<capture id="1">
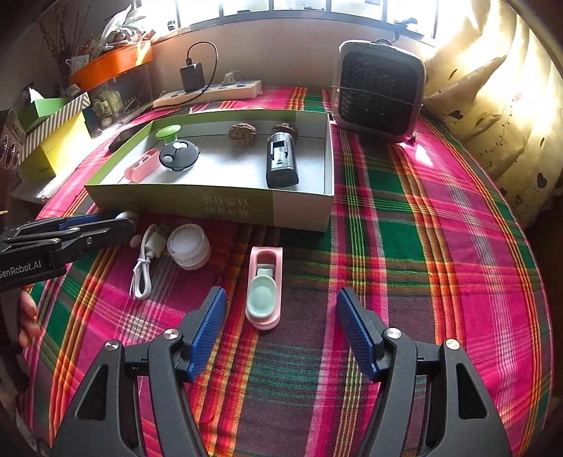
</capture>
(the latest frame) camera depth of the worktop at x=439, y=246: 0.14 m
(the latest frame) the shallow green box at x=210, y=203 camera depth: 0.15 m
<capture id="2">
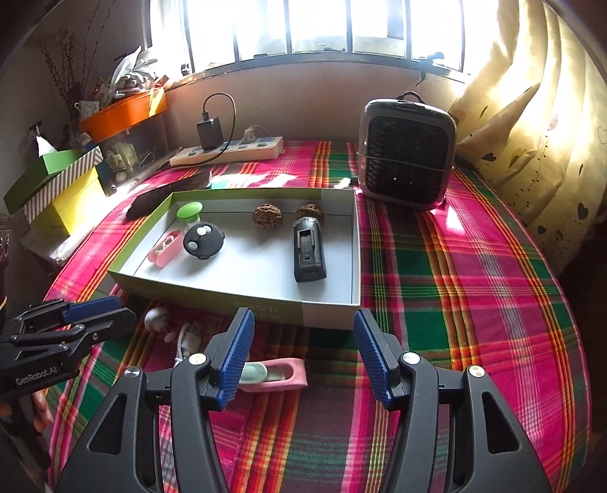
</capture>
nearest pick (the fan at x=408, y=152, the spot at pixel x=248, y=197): The fan at x=408, y=152
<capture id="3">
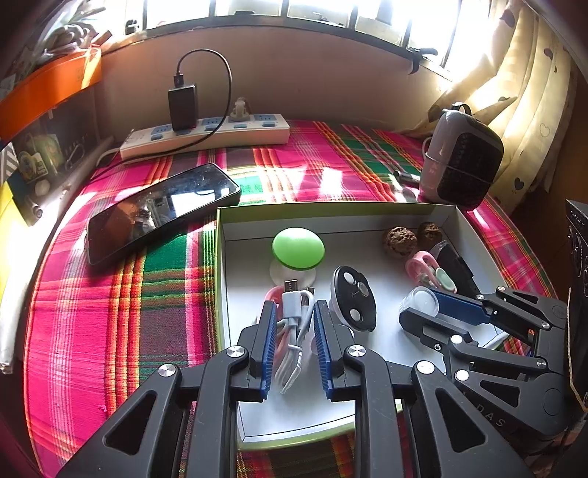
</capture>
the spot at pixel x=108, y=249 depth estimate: 0.15 m
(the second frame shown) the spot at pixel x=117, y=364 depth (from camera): 0.14 m
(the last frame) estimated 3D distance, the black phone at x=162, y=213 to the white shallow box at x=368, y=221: 0.18 m
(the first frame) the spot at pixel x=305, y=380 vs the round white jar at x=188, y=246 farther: The round white jar at x=188, y=246
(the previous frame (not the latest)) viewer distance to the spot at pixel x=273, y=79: 0.44 m
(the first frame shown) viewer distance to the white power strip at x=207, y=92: 0.37 m
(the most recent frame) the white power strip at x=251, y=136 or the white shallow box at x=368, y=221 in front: The white shallow box
